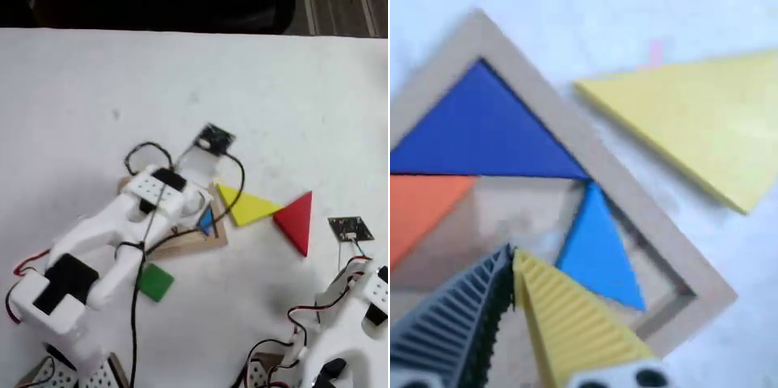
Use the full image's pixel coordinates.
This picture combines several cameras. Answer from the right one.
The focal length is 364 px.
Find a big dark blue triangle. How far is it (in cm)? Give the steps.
Position in the image: (480, 125)
Edges: (481, 174), (484, 59)
Apparent size = √((484 - 481)² + (174 - 59)²) = 115 px
Actual size ≈ 3.5 cm
Depth = focal length × actual size / apparent size = 364 × 3.5 / 115 = 11.1 cm
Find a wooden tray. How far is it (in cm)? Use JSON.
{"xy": [541, 101], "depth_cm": 11.0}
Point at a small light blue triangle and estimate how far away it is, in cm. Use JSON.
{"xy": [598, 251], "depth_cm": 11.9}
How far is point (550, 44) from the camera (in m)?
0.117
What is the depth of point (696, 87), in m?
0.112
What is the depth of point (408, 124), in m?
0.112
